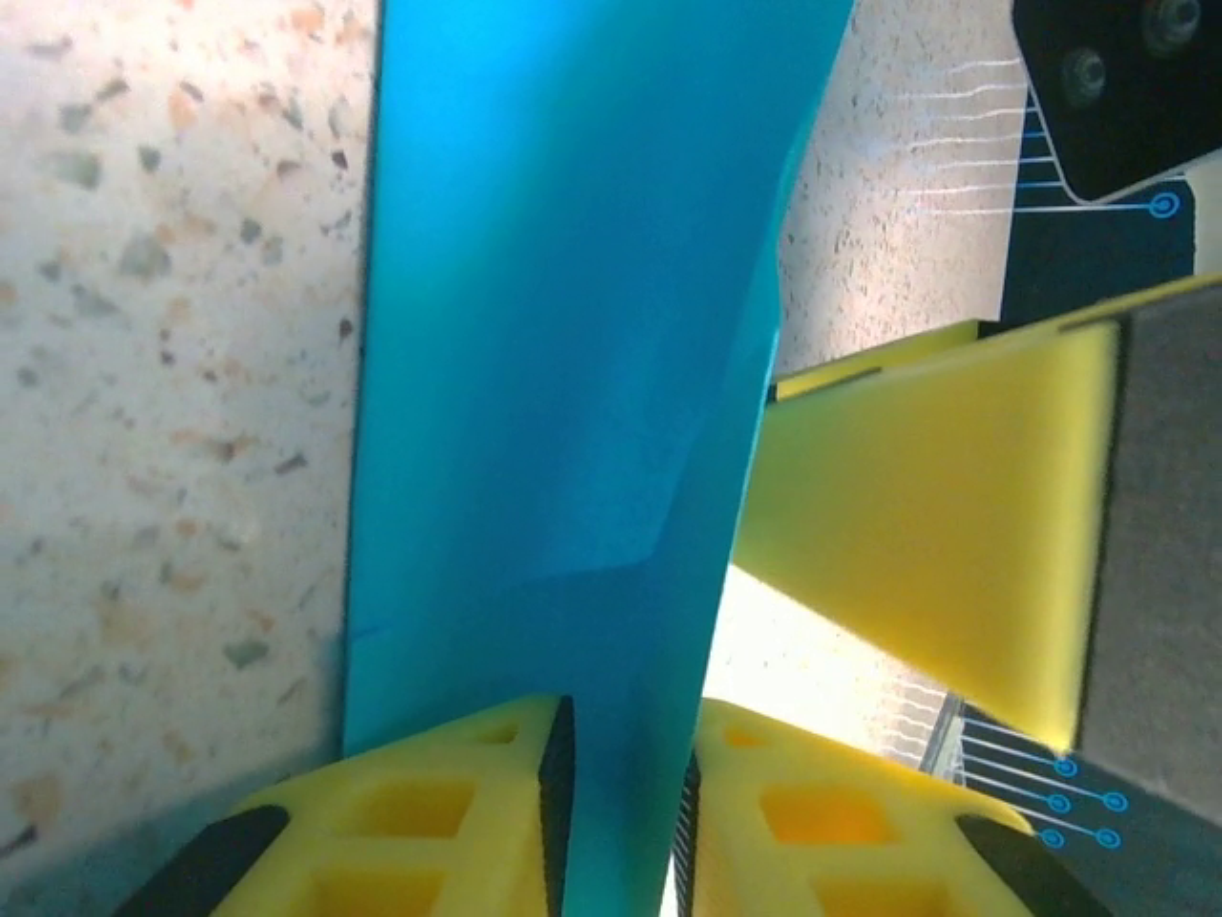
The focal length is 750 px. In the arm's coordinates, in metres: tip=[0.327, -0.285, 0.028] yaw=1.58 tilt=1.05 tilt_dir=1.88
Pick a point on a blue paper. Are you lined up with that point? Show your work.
Blue paper: at (587, 157)
Where the gripper would land if it went straight down: (621, 730)
Gap right in the picture ≈ 0.008 m, ignoring height (the point only appears left of the landing spot because of the viewpoint)
Gap up in the picture ≈ 0.069 m
Picture right, in the arm's axes = (cos(yaw), sin(yaw)) = (cos(1.58), sin(1.58)) = (-0.009, 1.000)
Picture up, in the arm's axes = (-sin(yaw), cos(yaw)) = (-1.000, -0.009)
Move = gap right · picture right + gap up · picture up = 0.008 · (-0.009, 1.000) + 0.069 · (-1.000, -0.009) = (-0.069, 0.007) m
New position = tip + move = (0.327, -0.285) + (-0.069, 0.007) = (0.258, -0.278) m
Length of the move = √((-0.069)² + 0.007²) = 0.069 m
Lined up (within 0.02 m)? 0.069 ≥ 0.02, so no
